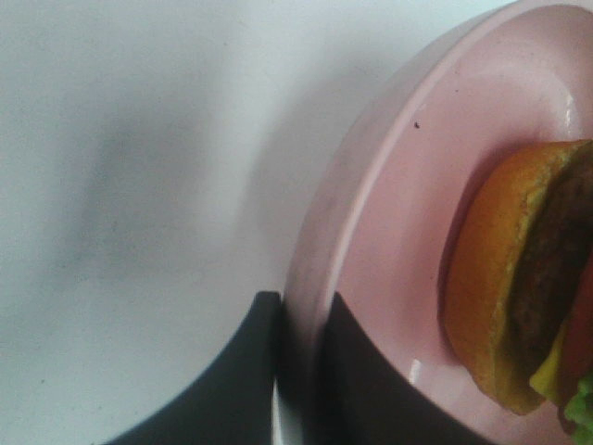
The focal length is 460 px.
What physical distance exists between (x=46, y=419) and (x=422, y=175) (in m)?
0.137

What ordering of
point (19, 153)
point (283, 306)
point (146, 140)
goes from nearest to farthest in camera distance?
point (283, 306), point (19, 153), point (146, 140)

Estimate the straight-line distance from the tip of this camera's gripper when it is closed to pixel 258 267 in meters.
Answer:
0.066

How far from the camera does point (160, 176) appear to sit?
157mm

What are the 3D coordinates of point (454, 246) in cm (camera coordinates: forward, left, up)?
(16.0, -5.5, -1.4)

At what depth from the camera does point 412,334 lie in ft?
0.502

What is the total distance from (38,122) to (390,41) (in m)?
0.155

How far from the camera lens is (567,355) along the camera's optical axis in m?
0.129

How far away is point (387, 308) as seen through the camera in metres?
0.145

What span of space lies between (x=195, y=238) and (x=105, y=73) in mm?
62

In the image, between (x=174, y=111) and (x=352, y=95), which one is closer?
(x=174, y=111)

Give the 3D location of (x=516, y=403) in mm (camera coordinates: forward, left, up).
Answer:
(149, -70, -63)

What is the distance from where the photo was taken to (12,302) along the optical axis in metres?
0.134

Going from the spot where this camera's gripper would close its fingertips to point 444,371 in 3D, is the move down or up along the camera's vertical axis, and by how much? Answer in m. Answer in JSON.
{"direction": "down", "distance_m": 0.026}

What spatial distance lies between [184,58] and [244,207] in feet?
0.188

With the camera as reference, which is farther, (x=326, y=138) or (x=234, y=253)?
(x=326, y=138)

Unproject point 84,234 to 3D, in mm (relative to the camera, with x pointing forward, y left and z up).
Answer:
(144, 65, -9)

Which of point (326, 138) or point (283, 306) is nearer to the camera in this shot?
point (283, 306)

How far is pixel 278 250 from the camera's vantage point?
0.189 m

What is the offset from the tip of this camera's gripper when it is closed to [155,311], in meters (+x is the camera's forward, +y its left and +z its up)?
(0.039, 0.049, -0.005)

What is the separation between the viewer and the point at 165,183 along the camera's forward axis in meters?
0.159

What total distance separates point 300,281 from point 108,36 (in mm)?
100

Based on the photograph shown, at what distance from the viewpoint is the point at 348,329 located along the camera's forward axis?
0.098 m

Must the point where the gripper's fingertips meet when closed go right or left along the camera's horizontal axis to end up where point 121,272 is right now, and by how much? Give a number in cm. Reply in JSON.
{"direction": "left", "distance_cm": 5.7}

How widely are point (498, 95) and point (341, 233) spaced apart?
90 millimetres

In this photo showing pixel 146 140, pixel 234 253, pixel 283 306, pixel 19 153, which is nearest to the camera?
pixel 283 306

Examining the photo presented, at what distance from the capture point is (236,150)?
17.4cm
